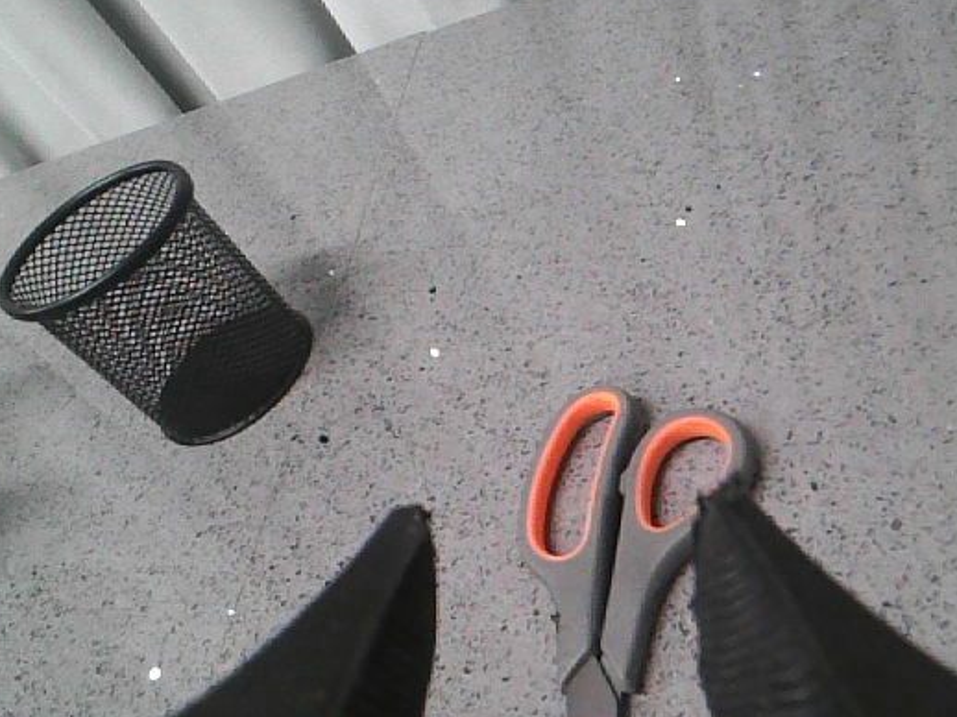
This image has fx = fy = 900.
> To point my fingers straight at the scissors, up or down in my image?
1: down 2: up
1
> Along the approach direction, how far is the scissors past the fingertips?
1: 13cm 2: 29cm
1
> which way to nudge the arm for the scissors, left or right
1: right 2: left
1
